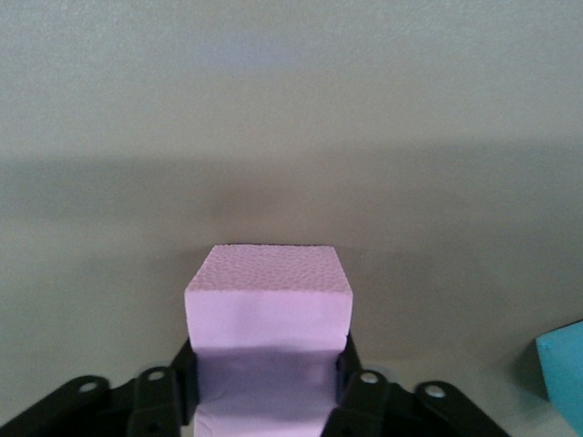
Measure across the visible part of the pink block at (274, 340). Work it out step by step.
True size ~ 5.7 cm
Endpoints: (190, 340), (345, 340)
Apparent size = 345 - 190 = 155 px
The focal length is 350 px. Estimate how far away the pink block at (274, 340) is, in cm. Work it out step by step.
Distance = focal length * true size / apparent size = 350 * 5.7 / 155 = 12.9 cm
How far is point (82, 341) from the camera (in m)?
0.199
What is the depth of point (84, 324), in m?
0.195
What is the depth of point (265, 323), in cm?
12.8
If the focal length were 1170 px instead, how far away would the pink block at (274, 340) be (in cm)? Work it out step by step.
Distance = focal length * true size / apparent size = 1170 * 5.7 / 155 = 43.0 cm
